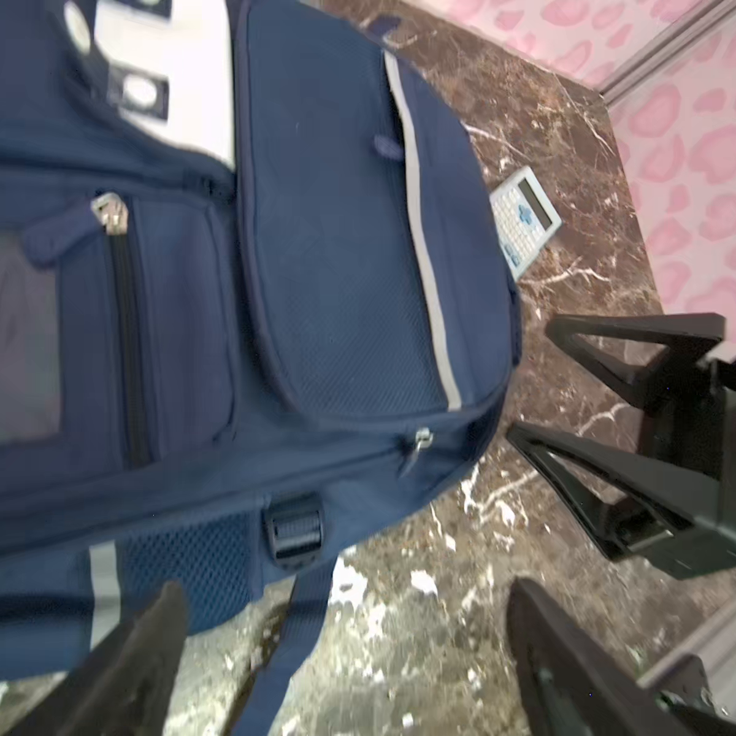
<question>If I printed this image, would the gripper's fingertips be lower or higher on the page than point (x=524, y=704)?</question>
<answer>Higher.</answer>
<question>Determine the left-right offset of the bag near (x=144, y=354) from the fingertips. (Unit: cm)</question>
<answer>Left: 7.8 centimetres.</answer>
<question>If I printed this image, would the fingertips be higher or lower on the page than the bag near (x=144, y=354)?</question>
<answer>Lower.</answer>
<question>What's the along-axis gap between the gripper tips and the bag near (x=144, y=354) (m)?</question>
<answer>0.089 metres.</answer>
